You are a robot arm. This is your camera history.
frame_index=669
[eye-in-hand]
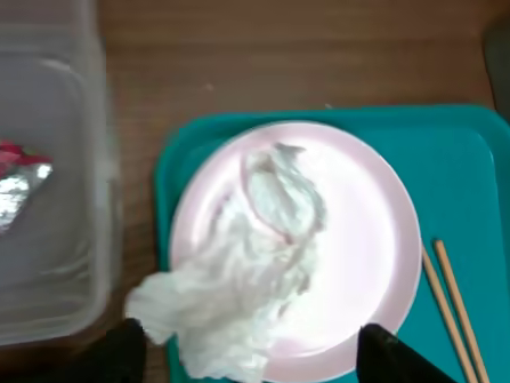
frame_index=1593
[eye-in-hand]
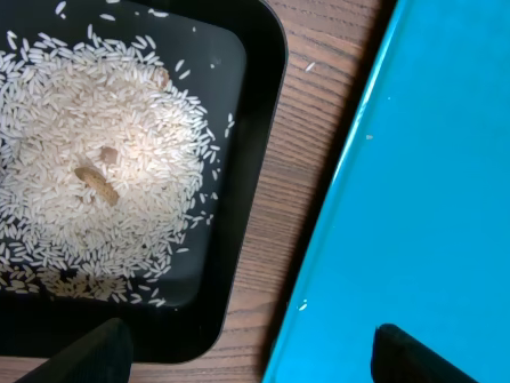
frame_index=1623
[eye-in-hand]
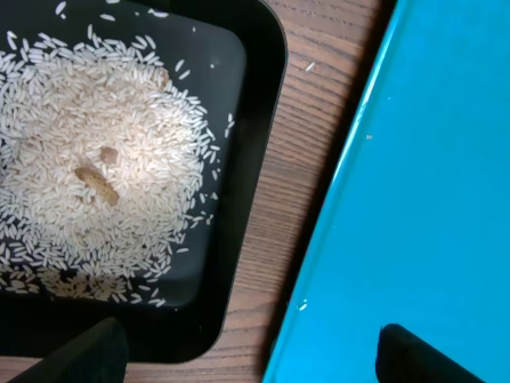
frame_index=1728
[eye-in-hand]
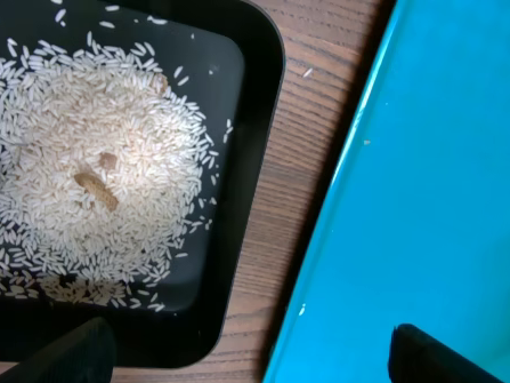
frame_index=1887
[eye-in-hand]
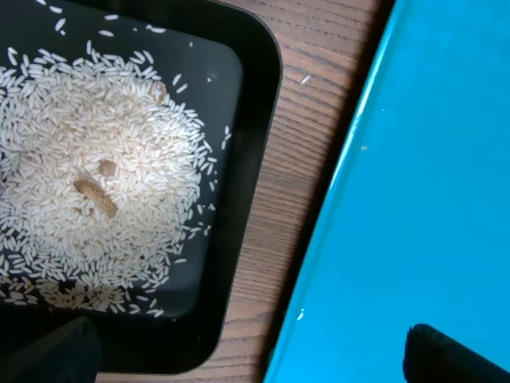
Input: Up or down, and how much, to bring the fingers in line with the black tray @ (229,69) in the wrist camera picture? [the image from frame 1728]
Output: Up by 51 millimeters
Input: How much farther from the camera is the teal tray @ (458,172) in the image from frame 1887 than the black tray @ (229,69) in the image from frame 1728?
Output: 53 millimeters
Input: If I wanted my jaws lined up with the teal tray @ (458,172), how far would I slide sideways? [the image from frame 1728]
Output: Right by 140 millimeters
